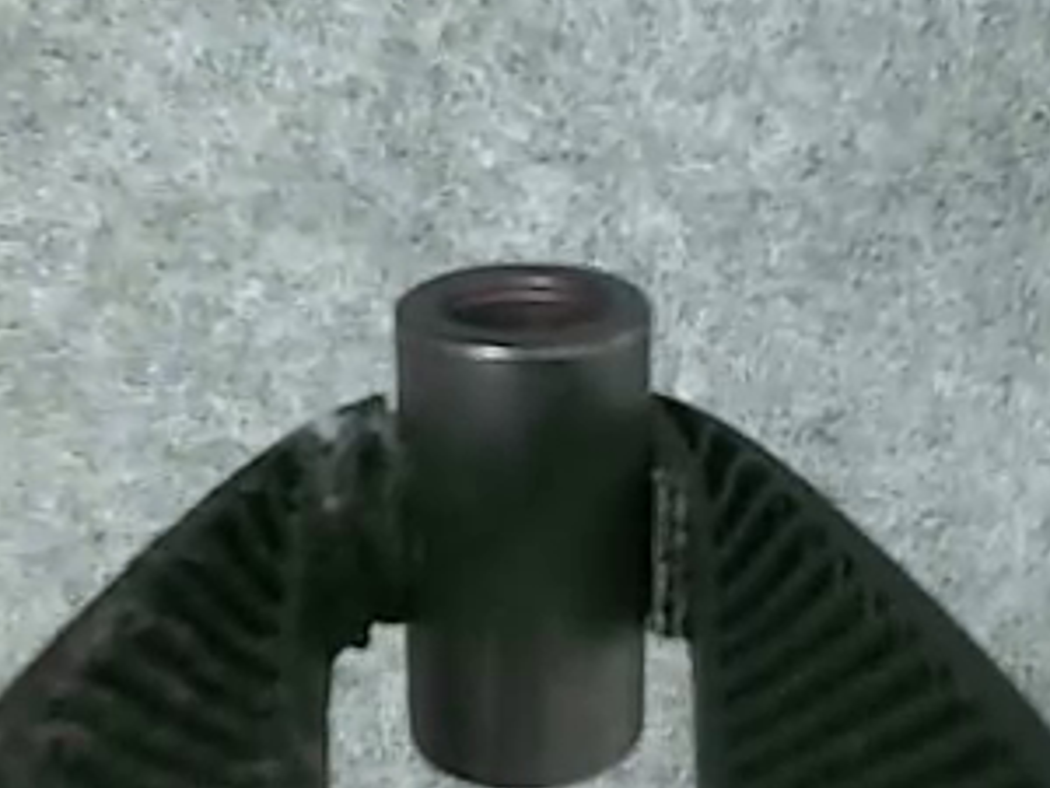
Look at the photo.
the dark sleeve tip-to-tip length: 0.043 m
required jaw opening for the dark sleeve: 0.019 m
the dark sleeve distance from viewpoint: 0.124 m
